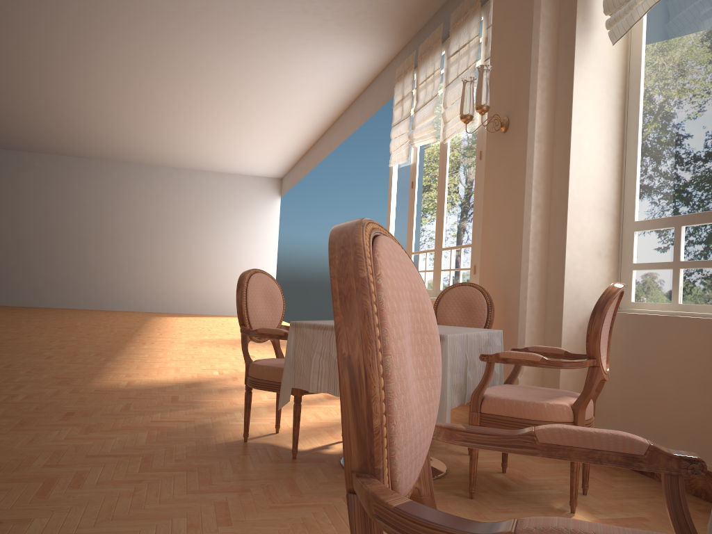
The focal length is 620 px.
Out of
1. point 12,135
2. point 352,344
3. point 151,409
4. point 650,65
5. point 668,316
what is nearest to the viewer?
point 352,344

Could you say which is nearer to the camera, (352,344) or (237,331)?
(352,344)

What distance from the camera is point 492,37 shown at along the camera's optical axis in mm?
4189

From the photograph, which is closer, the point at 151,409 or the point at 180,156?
the point at 151,409

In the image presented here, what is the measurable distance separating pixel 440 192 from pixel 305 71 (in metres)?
3.84

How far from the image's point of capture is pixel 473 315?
147 inches

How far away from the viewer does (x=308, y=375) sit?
279 cm

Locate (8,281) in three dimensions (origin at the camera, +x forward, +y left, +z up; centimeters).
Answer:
(1582, 891, -19)

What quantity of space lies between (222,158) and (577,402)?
1401 centimetres

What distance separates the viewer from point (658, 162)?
10.9ft

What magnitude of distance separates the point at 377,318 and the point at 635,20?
3257mm

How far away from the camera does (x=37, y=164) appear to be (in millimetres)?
16038

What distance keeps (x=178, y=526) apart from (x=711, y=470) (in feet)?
7.26

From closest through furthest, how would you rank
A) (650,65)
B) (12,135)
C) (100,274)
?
(650,65)
(12,135)
(100,274)

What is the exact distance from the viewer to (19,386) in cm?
455

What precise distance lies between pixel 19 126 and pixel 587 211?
13.3 metres

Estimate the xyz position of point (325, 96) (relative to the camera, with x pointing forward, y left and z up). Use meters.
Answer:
(10.09, 0.49, 2.90)

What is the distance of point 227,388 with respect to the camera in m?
4.98

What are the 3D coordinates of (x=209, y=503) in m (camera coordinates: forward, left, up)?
(2.33, 0.55, -0.87)

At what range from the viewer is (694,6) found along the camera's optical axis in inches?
124

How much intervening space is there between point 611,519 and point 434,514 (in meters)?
2.13

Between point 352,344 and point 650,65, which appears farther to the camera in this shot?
point 650,65

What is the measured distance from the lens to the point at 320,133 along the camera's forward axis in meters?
12.4
